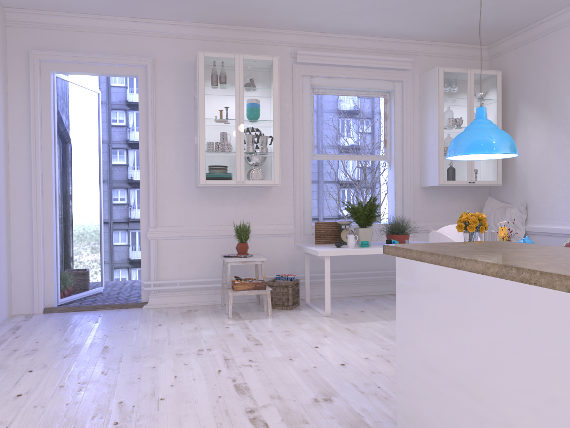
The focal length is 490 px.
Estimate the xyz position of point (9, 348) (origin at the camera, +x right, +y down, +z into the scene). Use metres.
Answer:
(-2.04, 0.99, 3.66)

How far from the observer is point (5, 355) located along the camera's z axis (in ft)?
11.4

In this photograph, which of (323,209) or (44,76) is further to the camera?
(323,209)

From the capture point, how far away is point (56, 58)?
15.9ft

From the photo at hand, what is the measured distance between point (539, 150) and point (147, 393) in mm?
4608

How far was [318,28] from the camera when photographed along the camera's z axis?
5.30 meters

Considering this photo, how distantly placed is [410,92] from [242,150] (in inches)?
87.7

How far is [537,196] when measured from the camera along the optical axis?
5305mm

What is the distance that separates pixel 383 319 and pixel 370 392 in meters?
1.79

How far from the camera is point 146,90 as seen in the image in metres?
5.11

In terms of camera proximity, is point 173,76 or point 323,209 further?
point 323,209

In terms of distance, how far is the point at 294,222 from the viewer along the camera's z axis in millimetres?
5451

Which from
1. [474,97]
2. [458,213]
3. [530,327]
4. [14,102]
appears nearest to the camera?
[530,327]

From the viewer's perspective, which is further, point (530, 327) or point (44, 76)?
point (44, 76)

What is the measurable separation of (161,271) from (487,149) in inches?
131

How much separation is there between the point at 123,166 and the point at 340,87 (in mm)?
4259

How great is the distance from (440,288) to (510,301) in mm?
392

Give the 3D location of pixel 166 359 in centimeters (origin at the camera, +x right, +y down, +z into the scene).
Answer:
(-80, 98, 334)

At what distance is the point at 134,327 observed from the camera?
423cm

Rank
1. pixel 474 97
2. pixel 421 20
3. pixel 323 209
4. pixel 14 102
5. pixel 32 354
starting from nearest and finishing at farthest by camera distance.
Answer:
pixel 32 354
pixel 14 102
pixel 421 20
pixel 474 97
pixel 323 209

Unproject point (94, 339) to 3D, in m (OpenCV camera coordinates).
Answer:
(-1.49, 0.98, 3.87)

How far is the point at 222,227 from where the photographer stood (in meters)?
5.27

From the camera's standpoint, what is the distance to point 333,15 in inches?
195
